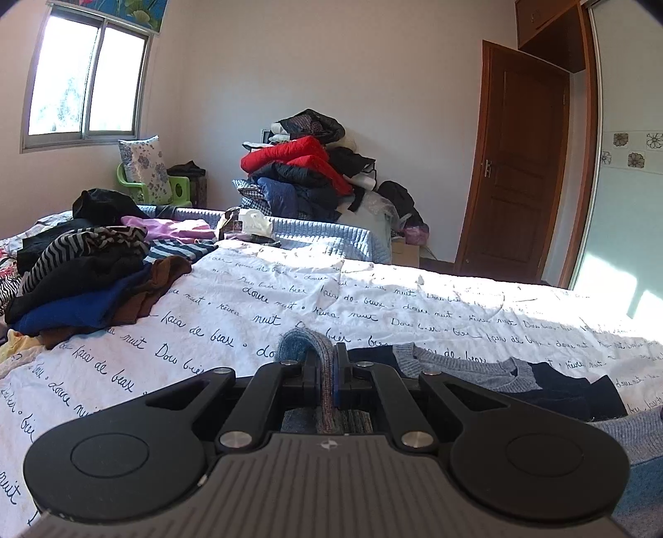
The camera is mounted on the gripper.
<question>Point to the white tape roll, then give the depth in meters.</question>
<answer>I can't answer that: there isn't a white tape roll in the photo.</answer>
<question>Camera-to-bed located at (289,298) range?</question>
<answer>From the viewpoint of this photo, the bed located at (289,298) is 0.51 m away.</answer>
